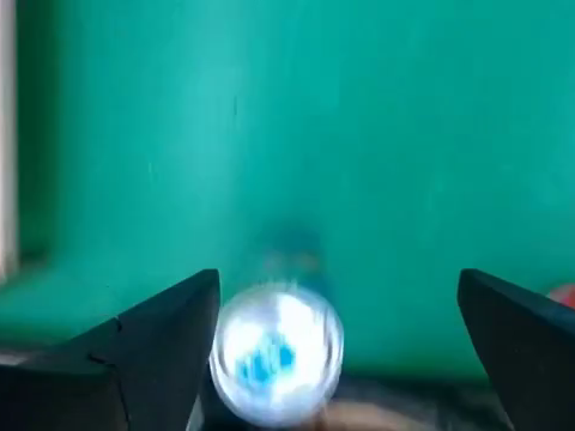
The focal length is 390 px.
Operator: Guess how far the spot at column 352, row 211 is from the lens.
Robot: 277 millimetres
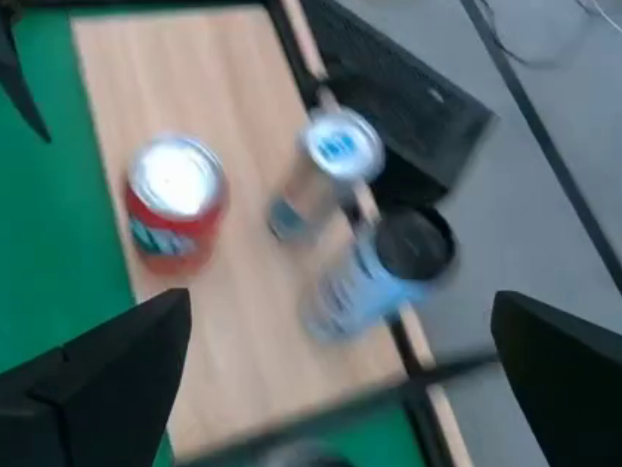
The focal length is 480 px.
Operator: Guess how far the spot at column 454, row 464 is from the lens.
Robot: 419 millimetres
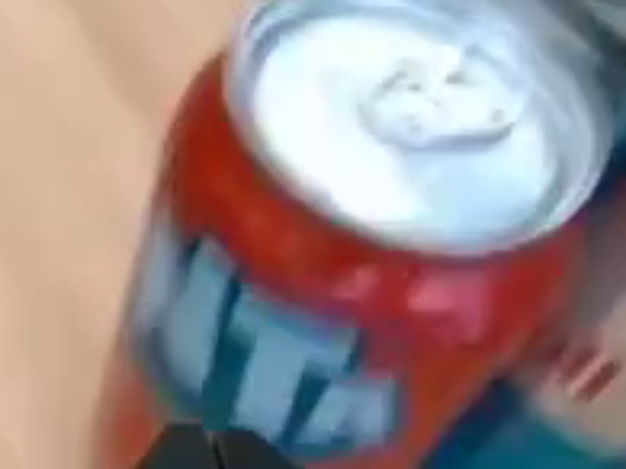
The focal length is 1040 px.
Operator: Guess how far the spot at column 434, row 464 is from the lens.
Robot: 231 millimetres
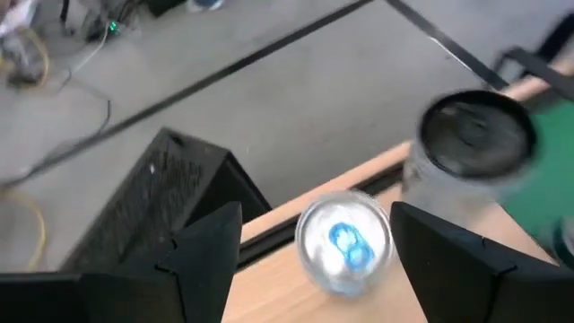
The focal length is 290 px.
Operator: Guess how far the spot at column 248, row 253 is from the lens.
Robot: 304 millimetres
